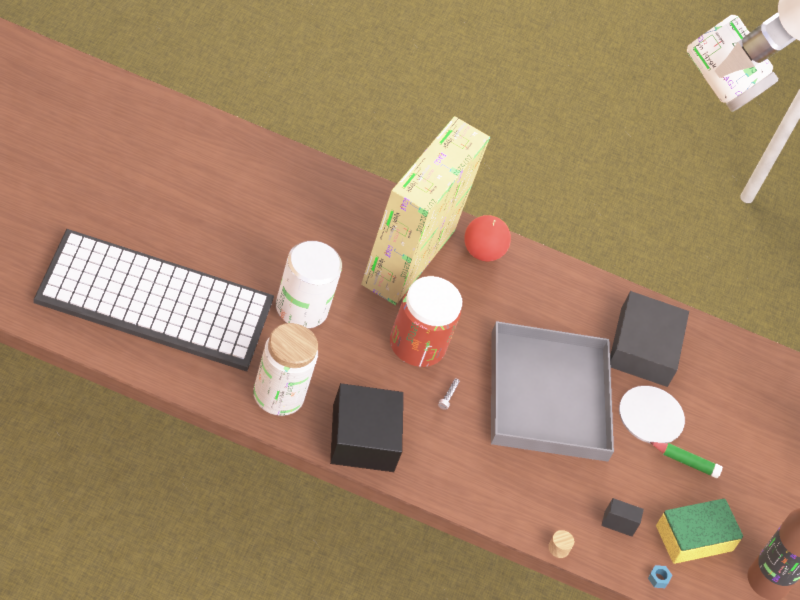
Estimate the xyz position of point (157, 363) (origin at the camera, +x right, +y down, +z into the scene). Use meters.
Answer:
(-0.323, 0.085, 2.484)

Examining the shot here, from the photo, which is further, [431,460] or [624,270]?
[624,270]

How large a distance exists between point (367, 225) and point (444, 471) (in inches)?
16.50

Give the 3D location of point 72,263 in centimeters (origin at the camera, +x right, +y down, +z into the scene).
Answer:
(-44.5, -5.0, 253.1)

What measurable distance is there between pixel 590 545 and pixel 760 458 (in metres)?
0.31

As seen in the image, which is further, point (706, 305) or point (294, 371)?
point (706, 305)

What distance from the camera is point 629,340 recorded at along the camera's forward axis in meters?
2.62

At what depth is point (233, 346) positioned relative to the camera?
2509mm

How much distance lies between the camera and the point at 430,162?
251.7cm

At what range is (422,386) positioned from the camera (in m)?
2.55

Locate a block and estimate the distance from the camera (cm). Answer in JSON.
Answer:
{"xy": [622, 517], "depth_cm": 245.1}

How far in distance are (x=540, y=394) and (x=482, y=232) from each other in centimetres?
25.4

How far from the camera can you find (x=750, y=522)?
2.54m

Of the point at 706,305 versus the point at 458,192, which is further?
the point at 706,305

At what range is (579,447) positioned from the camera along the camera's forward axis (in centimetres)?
251.9

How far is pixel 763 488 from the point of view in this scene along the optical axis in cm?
257.3

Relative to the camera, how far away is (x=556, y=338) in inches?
103.90

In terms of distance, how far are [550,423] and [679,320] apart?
26.1 centimetres

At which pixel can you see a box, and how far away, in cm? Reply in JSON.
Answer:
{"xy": [424, 210], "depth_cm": 246.5}
